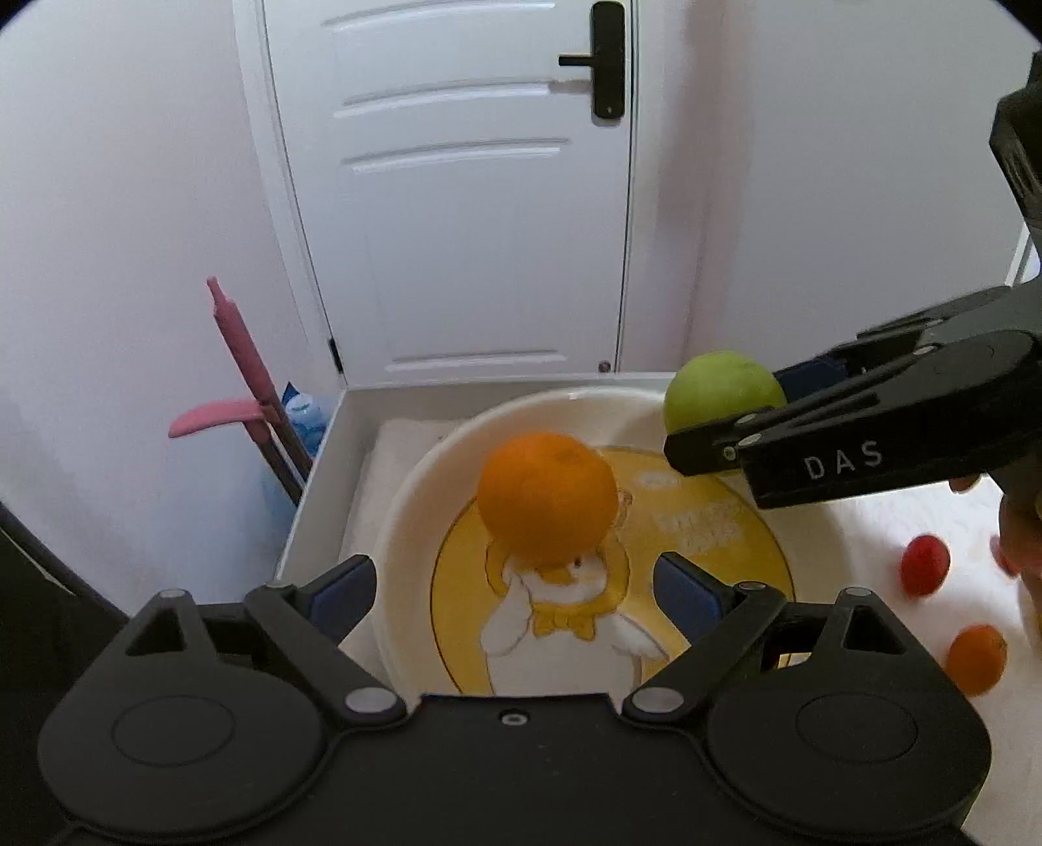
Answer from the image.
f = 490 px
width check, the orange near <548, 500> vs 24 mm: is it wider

yep

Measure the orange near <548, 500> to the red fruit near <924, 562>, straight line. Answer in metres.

0.197 m

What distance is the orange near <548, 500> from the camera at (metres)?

0.181 m

